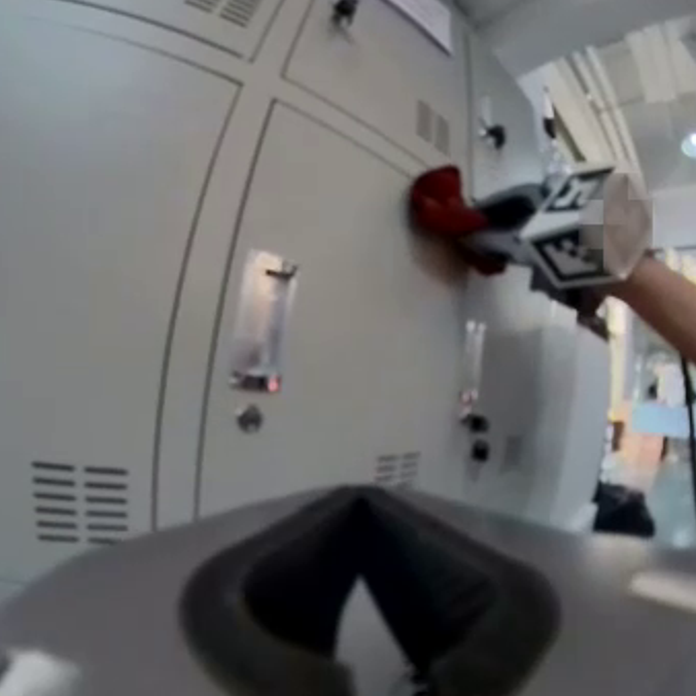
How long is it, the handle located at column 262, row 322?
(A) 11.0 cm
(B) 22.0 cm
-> A
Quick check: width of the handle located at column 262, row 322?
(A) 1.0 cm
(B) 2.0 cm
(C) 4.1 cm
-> C
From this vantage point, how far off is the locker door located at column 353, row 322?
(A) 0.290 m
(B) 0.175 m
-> A
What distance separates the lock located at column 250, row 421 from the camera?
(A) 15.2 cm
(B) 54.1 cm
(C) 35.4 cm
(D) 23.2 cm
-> D
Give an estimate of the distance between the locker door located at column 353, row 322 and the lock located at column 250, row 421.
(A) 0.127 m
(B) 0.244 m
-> A
